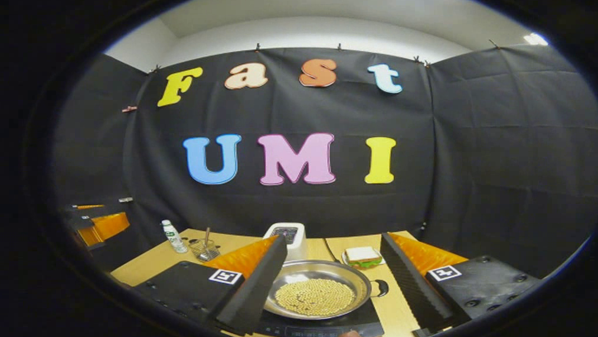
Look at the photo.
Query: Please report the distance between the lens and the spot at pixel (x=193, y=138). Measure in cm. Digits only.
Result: 85
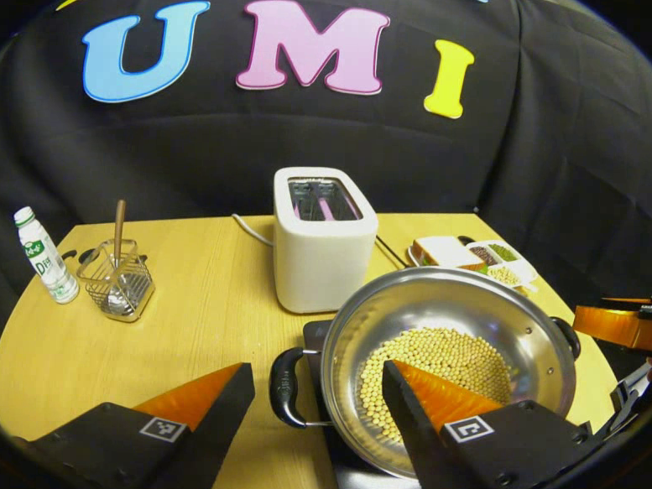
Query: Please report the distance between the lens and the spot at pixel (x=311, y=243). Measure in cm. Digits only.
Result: 31
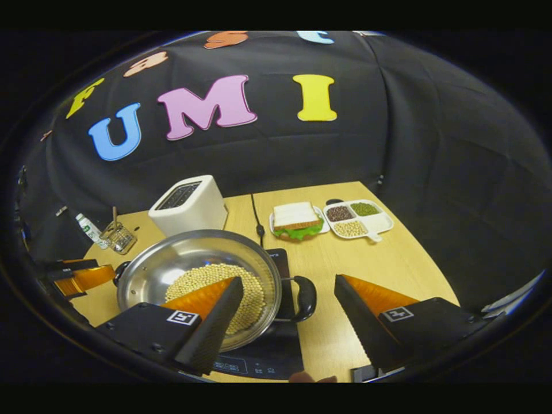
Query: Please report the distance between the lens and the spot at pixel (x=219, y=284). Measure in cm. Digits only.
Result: 12
